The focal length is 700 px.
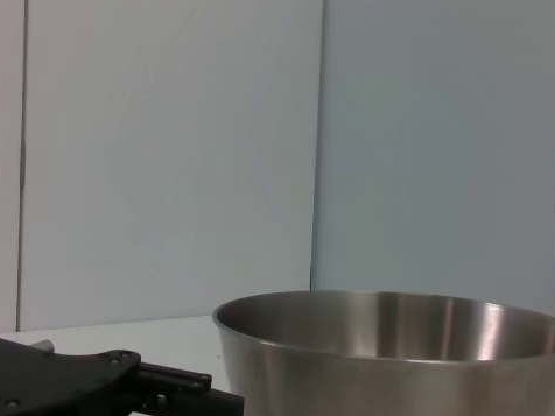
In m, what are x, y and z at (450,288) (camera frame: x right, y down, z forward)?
(0.209, 0.097, 0.846)

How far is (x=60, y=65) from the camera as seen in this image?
81.0cm

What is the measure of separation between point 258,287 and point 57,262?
0.283 m

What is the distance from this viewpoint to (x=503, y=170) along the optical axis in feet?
2.562

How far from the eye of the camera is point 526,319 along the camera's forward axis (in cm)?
49.2

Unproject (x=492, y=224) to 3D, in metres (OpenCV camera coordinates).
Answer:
(0.243, 0.018, 0.794)

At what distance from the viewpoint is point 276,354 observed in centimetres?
39.2

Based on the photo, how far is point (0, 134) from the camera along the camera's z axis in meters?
0.780

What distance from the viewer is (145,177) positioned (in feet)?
2.887

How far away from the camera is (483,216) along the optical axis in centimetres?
80.4

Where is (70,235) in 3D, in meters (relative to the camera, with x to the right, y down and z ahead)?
(-0.241, 0.033, 0.834)

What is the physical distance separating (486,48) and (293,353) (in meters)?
0.534

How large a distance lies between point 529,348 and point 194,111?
0.559 meters

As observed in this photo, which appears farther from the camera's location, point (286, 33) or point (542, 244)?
point (286, 33)

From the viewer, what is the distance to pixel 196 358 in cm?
72.7

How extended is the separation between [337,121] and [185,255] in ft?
0.942

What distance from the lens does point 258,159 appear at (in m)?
0.972

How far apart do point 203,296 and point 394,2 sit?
17.98 inches

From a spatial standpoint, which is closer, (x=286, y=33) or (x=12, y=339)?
(x=12, y=339)

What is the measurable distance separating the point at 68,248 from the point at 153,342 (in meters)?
0.153

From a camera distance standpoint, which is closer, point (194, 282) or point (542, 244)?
point (542, 244)
